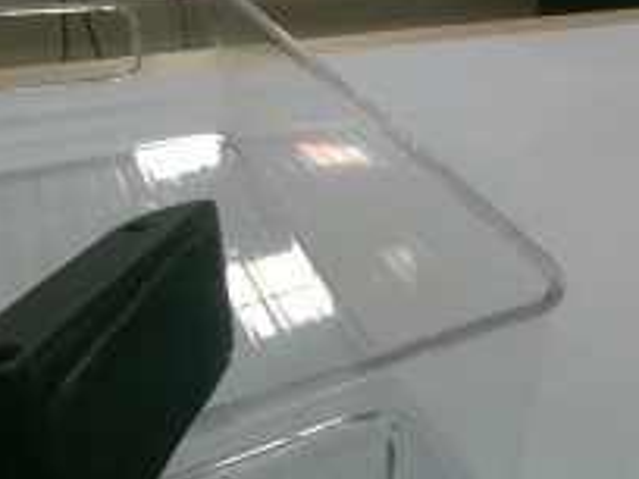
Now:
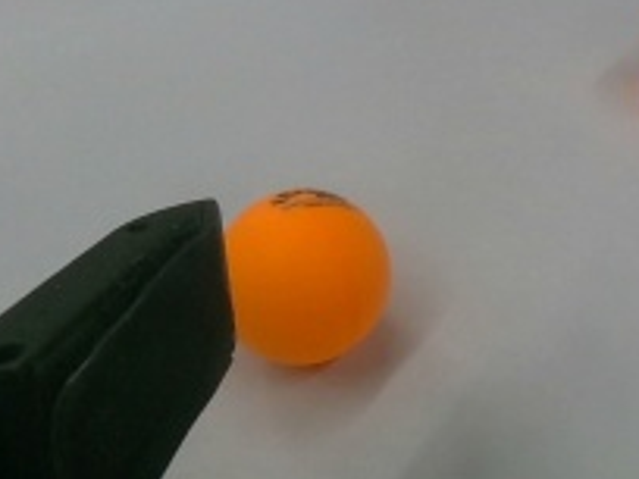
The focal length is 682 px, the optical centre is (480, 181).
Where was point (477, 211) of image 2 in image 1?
out of view
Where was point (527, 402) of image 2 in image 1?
out of view
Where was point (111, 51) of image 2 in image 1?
[623, 90]
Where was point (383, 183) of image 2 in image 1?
out of view
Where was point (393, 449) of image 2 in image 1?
out of view
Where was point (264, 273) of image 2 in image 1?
out of view
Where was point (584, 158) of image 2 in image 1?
out of view
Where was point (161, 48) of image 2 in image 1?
out of view
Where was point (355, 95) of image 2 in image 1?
out of view
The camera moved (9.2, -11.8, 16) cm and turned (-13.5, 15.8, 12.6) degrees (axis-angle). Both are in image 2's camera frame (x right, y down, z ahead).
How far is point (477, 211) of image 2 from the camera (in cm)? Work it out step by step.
Match in image 1: out of view, so can't triangulate
Depth ≈ 20.9 cm
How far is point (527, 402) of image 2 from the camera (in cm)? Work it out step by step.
Match in image 1: out of view, so can't triangulate
Depth ≈ 16.0 cm
